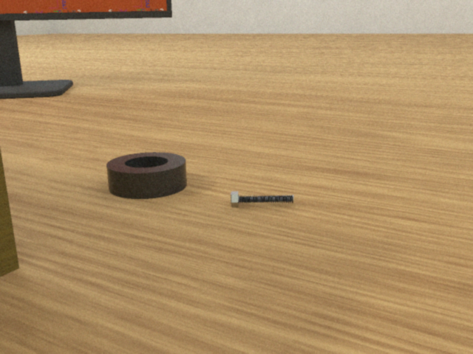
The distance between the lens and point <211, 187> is 0.384 m.
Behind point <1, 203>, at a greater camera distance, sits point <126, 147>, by 0.256 m.
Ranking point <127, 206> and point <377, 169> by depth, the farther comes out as point <377, 169>.
